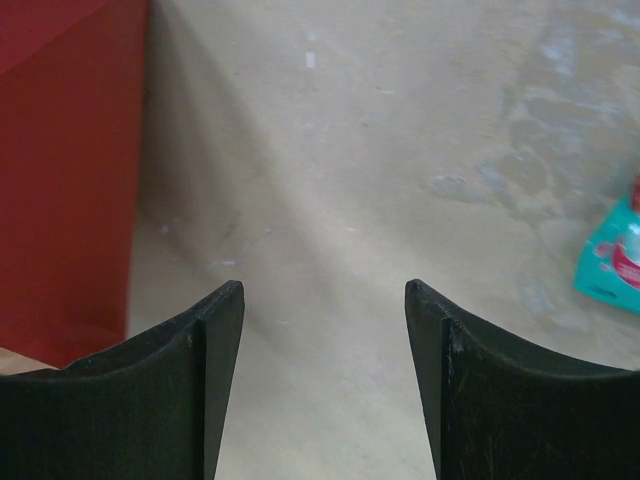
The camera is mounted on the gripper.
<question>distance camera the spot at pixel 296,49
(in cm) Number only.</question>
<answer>24.1</answer>
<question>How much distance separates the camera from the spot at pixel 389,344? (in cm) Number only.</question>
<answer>24.5</answer>
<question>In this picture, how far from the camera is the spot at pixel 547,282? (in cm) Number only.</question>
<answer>21.9</answer>
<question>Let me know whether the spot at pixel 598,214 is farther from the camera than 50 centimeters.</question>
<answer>No</answer>
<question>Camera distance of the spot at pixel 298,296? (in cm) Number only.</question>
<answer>25.6</answer>
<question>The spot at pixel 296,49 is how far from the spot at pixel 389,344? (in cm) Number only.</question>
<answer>19.2</answer>
